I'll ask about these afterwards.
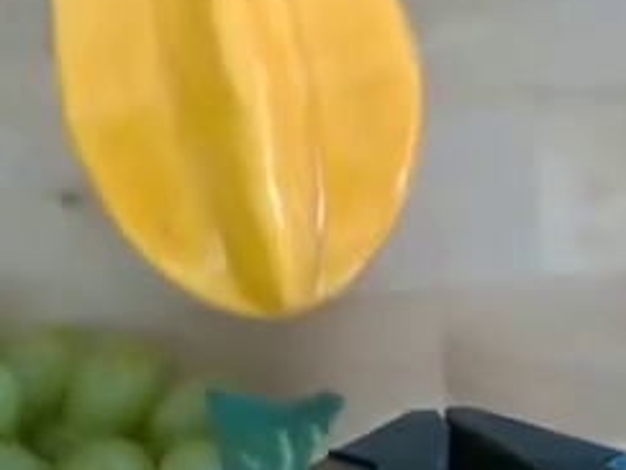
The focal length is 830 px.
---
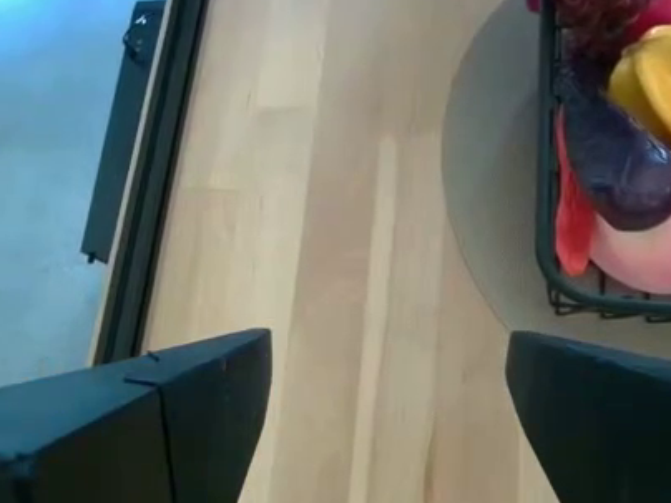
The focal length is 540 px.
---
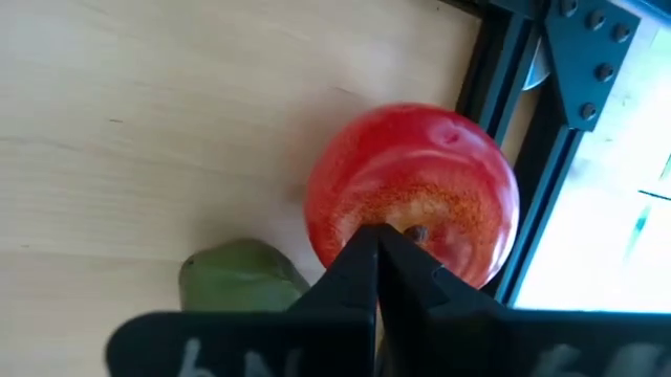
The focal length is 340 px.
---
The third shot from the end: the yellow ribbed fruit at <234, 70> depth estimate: 16 centimeters
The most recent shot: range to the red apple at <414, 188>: 11 centimeters
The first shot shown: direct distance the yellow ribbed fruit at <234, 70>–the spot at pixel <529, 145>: 10 centimeters
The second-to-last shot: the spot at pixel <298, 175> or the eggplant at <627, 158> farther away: The spot at pixel <298, 175>
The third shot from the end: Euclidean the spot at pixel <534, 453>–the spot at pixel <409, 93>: 12 centimeters
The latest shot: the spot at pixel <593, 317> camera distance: 3 centimeters
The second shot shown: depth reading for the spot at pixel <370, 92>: 39 centimeters
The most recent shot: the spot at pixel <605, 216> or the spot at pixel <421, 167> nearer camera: The spot at pixel <421, 167>
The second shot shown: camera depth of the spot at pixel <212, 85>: 42 centimeters
